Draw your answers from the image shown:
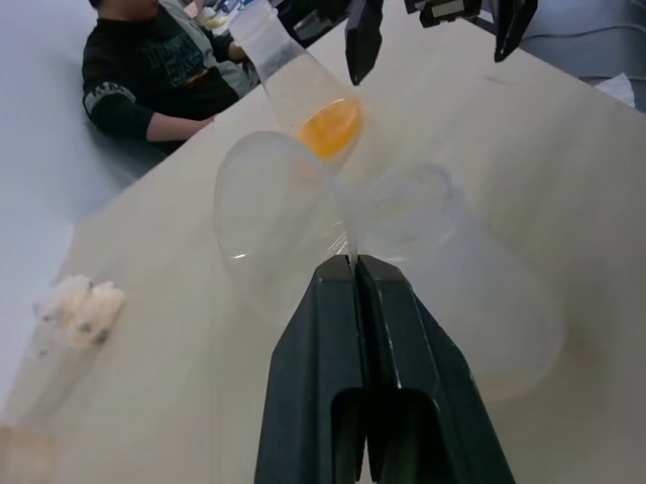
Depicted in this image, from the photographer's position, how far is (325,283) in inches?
2.86

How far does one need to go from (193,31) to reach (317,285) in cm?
128.8

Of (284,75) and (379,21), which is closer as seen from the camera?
(379,21)

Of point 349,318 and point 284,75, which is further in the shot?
point 284,75

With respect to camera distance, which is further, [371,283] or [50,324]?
[50,324]

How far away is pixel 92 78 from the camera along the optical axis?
1.01 meters

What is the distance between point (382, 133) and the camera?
1.390ft

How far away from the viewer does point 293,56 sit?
40.3 cm

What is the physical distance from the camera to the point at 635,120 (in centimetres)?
27.5

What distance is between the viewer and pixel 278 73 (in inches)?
16.32

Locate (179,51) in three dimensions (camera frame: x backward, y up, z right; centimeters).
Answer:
(-109.2, 53.2, -39.7)

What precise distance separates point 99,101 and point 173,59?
0.741ft

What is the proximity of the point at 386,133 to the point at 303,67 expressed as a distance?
0.11 meters

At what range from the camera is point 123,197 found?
2.618 ft

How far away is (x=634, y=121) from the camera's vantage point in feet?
0.90

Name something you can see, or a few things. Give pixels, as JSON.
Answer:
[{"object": "funnel", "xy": [273, 207]}]

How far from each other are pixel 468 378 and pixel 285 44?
400mm

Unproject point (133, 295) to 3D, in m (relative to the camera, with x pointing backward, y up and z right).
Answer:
(-0.524, -0.070, -0.250)
